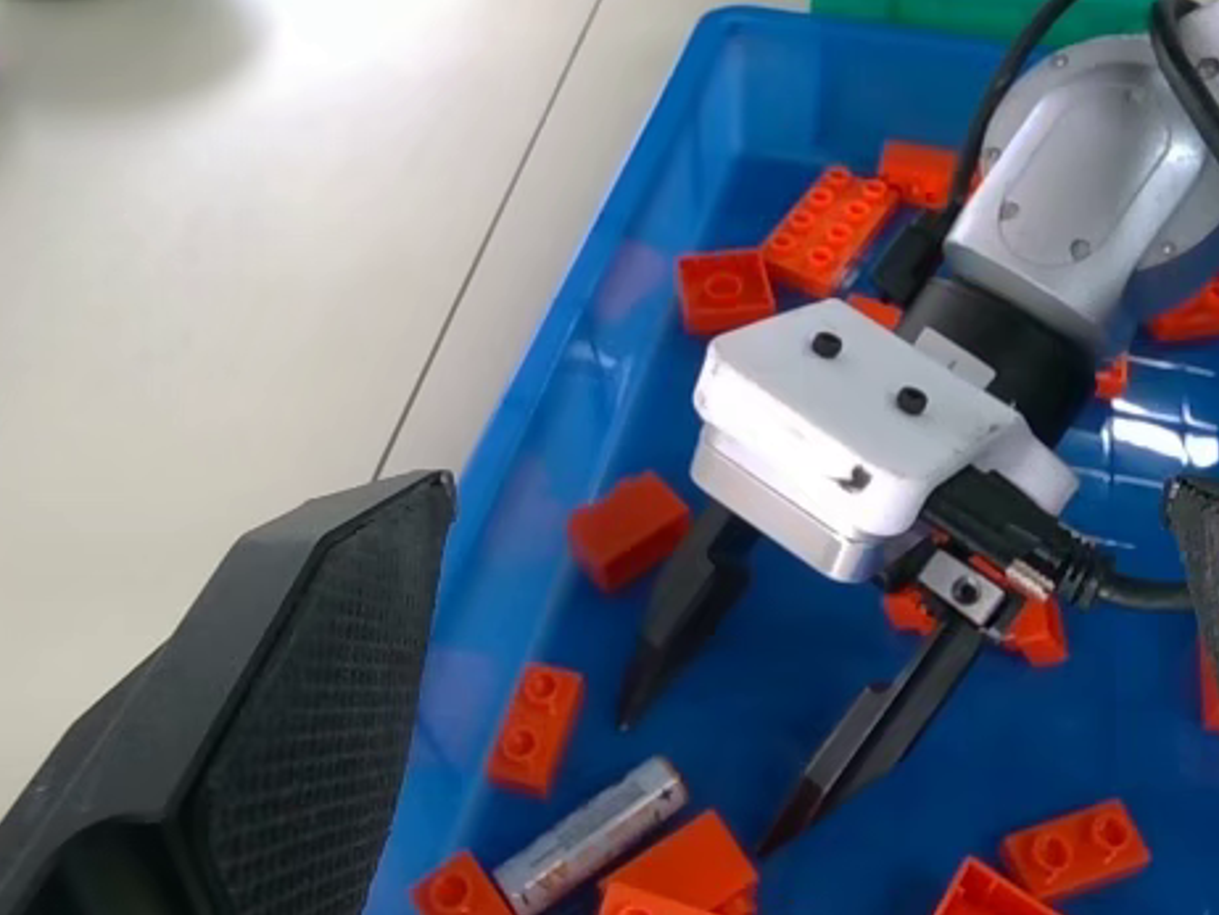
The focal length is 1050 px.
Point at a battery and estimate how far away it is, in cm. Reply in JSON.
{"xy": [589, 834], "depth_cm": 22.2}
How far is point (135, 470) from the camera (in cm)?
31.7
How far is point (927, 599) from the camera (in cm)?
19.6
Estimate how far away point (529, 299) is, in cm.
36.4
